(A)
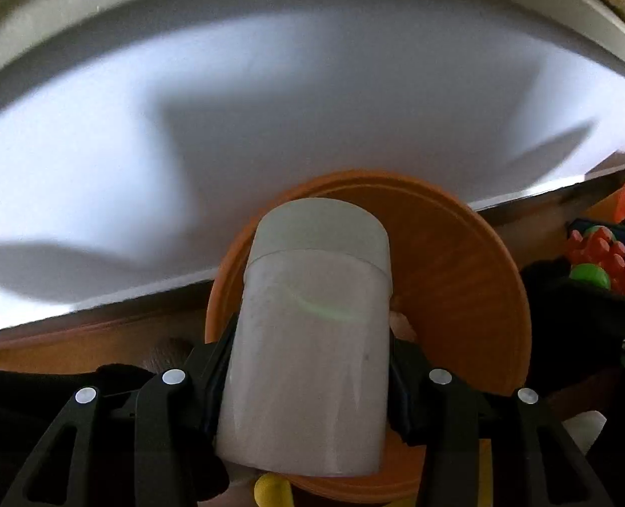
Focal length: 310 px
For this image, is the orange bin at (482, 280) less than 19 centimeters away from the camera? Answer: no
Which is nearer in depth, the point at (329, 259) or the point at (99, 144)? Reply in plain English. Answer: The point at (329, 259), it seems.
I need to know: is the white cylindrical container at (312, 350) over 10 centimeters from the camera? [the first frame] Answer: no
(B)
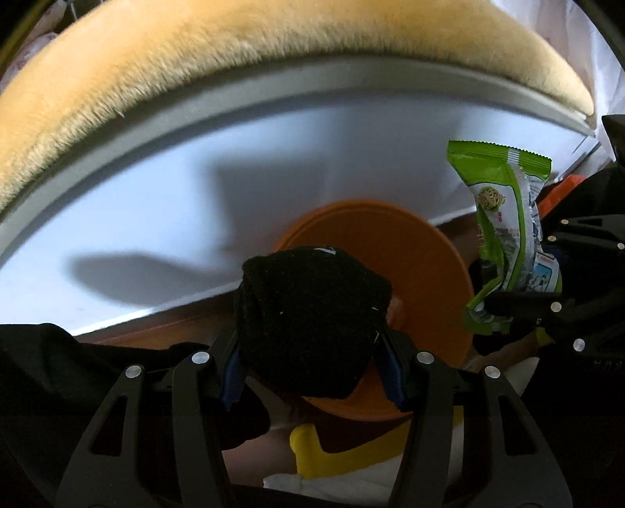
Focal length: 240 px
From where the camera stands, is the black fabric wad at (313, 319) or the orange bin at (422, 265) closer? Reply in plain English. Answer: Looks like the black fabric wad.
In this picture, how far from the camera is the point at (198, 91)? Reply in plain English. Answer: 7.4 centimeters from the camera.
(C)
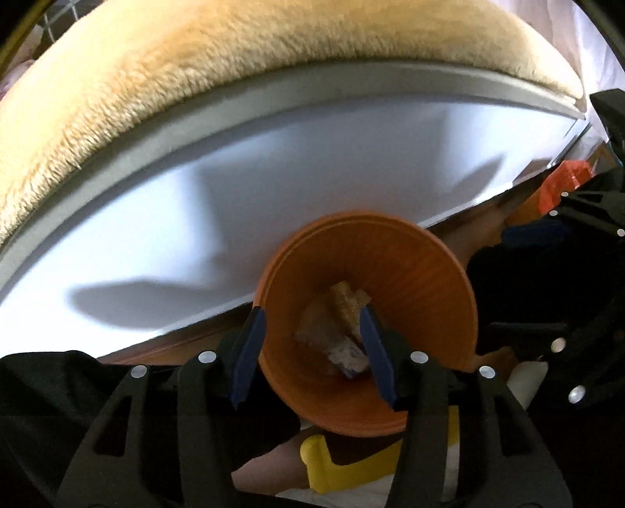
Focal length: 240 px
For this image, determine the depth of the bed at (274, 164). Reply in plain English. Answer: Depth: 16.1 centimeters.
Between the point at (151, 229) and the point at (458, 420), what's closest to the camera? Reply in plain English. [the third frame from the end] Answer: That would be the point at (458, 420).
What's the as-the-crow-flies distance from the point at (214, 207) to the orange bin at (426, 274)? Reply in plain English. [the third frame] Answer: Around 26.0 centimeters.
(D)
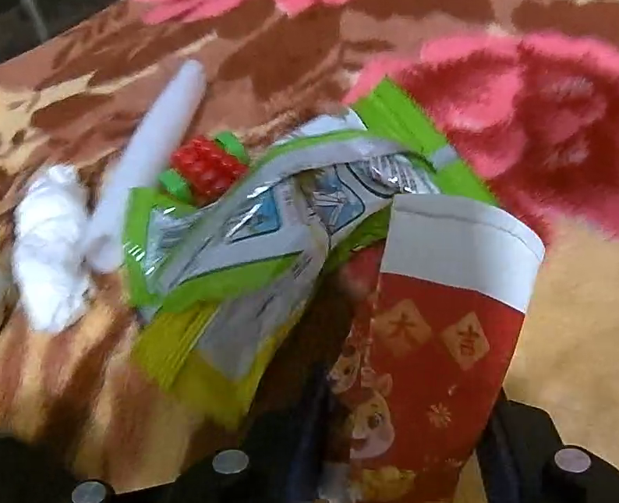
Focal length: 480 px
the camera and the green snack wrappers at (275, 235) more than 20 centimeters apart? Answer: no
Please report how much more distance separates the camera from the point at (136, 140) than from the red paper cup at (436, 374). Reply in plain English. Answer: Around 13.0 centimeters, I think.
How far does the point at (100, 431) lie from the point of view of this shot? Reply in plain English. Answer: Maybe 15.3 centimeters.
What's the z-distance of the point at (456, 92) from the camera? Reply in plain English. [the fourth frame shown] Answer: Depth: 21.8 centimeters.
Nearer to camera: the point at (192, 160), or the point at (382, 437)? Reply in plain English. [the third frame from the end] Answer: Closer: the point at (192, 160)
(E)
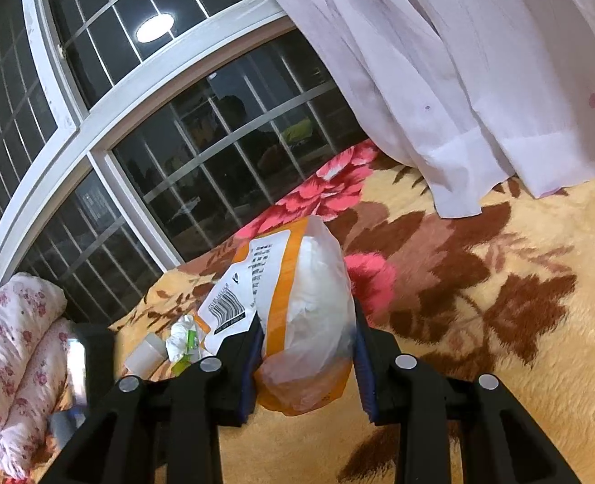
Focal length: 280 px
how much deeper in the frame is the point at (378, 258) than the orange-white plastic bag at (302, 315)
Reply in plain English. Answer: 23.7 centimeters farther.
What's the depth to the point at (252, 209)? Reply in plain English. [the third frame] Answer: That's 19.8 centimeters.
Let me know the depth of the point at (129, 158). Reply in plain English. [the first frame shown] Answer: That's 13.6 centimeters.
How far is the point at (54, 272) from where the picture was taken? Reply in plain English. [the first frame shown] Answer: Maybe 21.3 centimeters.
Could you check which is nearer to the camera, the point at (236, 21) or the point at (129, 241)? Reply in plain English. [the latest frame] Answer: The point at (236, 21) is closest.
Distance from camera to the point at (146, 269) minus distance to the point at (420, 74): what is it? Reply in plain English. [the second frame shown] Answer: Estimated 14.1 centimeters.
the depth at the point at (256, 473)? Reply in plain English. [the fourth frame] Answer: 7.8 centimeters from the camera.
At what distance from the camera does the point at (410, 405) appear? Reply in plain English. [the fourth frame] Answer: That's 8.2 centimeters.
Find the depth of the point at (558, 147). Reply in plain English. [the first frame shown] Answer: Looks like 29.0 centimeters.
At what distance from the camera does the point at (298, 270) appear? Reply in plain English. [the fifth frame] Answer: It's about 10.5 centimeters away.
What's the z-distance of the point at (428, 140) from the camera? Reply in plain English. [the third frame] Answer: Close to 20.6 centimeters.
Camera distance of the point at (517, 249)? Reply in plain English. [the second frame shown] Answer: The point at (517, 249) sits about 10.8 centimeters away.
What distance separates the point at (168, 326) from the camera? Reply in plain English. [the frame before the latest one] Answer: Approximately 12.4 centimeters.
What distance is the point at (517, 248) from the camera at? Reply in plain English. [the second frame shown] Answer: That's 10.8 centimeters.
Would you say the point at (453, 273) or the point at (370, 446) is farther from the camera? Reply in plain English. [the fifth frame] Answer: The farther one is the point at (453, 273).
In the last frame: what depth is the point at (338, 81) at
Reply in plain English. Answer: Around 37.0 centimeters.
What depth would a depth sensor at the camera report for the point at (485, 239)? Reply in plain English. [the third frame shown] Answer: About 55.0 centimeters from the camera.
